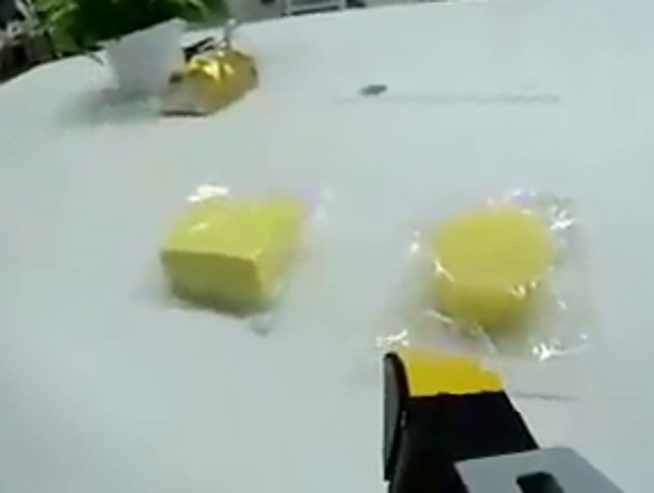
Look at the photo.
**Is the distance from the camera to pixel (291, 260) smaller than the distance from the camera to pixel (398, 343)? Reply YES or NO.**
NO

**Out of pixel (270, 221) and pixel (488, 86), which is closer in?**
For pixel (270, 221) versus pixel (488, 86), closer to the camera is pixel (270, 221).

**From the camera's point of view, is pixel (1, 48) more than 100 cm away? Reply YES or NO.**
YES

